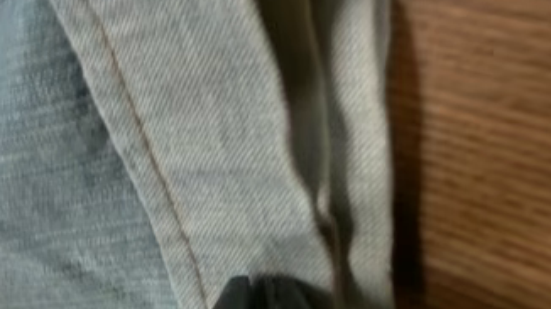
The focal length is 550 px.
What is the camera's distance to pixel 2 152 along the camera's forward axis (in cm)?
12.6

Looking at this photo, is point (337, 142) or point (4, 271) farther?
point (4, 271)

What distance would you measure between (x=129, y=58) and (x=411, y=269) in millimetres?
61

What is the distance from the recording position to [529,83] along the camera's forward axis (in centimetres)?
7.8

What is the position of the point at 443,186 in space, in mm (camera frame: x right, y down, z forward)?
(27, 5, 88)

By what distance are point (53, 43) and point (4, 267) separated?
0.065 metres

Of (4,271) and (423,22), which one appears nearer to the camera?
(423,22)

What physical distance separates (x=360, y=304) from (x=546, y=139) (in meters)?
0.040

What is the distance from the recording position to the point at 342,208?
92 mm

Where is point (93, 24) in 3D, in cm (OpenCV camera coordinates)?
(-3.3, -2.4, 9.8)

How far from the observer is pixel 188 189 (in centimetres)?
10.1

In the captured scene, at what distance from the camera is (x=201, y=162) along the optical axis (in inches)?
3.85

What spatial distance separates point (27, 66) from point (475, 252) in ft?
0.308

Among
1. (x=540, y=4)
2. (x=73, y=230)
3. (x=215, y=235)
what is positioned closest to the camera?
(x=540, y=4)

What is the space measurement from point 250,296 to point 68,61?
0.192 feet

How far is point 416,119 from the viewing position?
0.087 metres

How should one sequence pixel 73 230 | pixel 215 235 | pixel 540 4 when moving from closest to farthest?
1. pixel 540 4
2. pixel 215 235
3. pixel 73 230

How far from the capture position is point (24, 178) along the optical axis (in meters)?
0.125

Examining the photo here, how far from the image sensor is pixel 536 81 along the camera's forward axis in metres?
0.077

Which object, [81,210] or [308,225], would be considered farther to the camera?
[81,210]

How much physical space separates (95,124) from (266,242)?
4.2cm

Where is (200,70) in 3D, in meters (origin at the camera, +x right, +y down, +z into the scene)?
(-0.013, -0.014, 0.092)

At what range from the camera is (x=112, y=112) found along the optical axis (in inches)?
4.08
